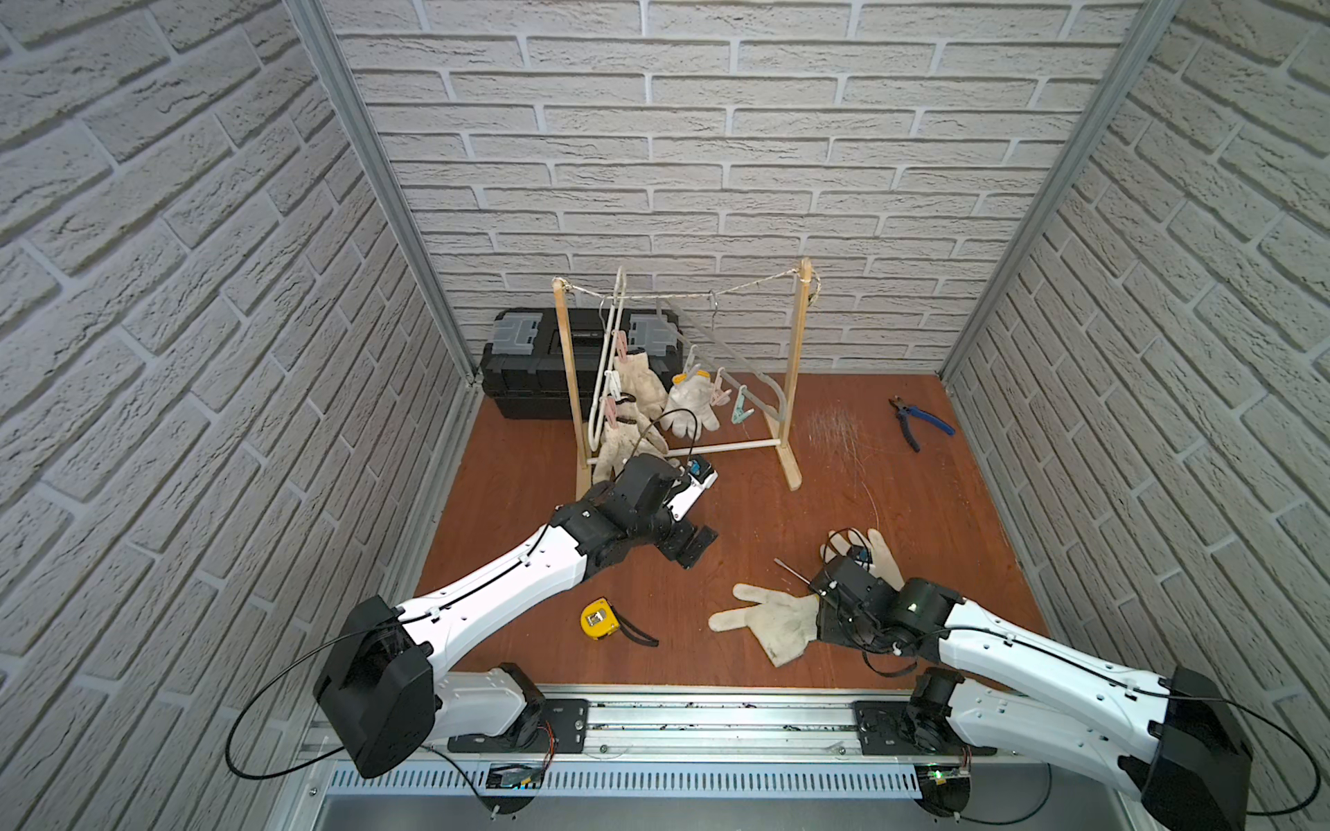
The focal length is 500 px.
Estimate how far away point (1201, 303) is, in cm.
64.9
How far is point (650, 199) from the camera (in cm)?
94.3
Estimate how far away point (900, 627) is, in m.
0.569
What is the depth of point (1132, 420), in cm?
75.1
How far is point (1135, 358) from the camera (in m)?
0.745
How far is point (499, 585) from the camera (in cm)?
48.5
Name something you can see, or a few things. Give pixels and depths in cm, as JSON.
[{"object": "black plastic toolbox", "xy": [521, 372], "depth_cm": 100.5}, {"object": "yellow tape measure", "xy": [599, 618], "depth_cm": 83.3}, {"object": "blue handled pliers", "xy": [905, 411], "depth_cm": 114.7}]
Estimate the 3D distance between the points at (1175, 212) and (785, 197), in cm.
56.1
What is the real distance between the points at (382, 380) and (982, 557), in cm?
115.4
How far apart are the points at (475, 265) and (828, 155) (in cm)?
72.4
